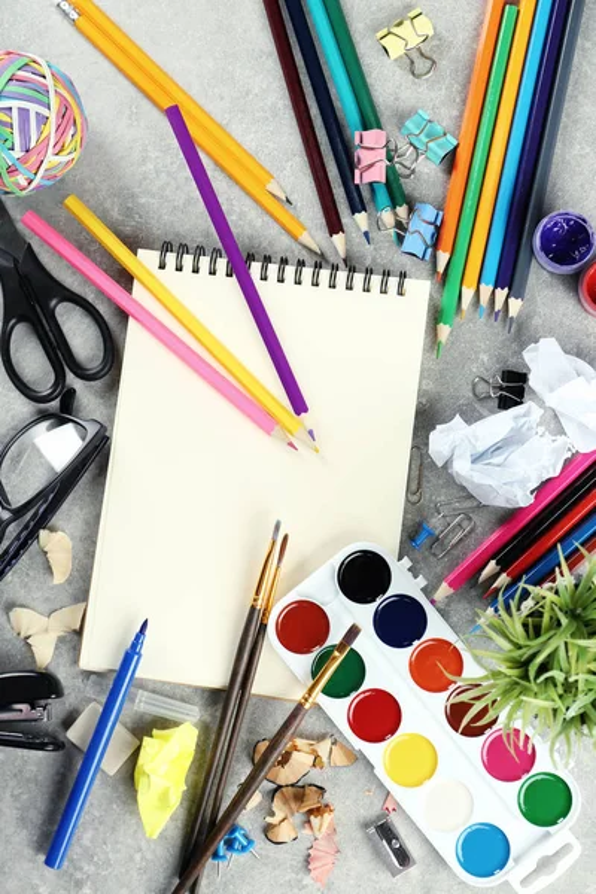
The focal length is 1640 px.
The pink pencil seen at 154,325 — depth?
Looks like 80.6 cm.
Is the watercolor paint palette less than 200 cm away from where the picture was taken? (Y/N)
Y.
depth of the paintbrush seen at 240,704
Estimated at 80.3 cm.
